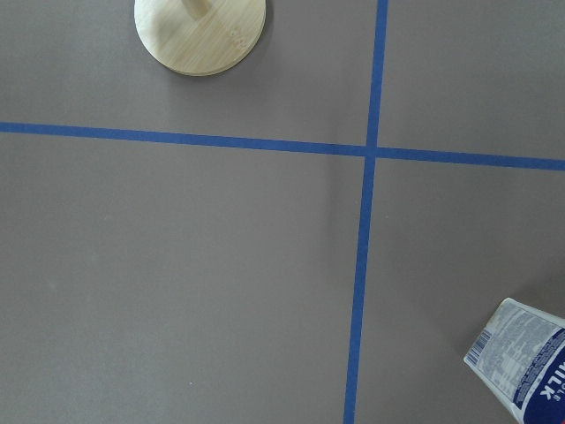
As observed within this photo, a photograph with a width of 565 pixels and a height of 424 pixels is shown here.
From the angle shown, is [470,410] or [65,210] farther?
[65,210]

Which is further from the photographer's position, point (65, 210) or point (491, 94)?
point (65, 210)

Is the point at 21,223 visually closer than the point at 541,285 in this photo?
No

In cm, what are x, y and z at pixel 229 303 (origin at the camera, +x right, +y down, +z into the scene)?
(-5.2, 8.5, 39.4)

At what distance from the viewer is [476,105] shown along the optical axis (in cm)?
37.9

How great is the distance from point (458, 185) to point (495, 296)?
0.107m

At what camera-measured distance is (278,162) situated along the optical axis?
0.393 m

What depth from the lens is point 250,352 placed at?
0.391m

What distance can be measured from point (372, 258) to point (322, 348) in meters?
0.096

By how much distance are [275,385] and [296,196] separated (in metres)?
0.180

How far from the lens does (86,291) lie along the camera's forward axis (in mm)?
406

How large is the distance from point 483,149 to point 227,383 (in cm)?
32.5

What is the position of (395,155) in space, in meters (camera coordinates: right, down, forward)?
(0.106, -0.056, 0.384)

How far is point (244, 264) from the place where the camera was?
0.394 meters

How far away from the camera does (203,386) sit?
0.394m

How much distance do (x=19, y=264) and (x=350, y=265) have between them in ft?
1.080

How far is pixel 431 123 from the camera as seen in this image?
0.382m

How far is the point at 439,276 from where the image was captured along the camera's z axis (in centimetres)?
37.8

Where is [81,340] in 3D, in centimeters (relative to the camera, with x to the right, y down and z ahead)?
(-19.9, 12.5, 40.5)

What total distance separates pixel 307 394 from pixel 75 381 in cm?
22.9

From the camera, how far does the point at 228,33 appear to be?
387 mm
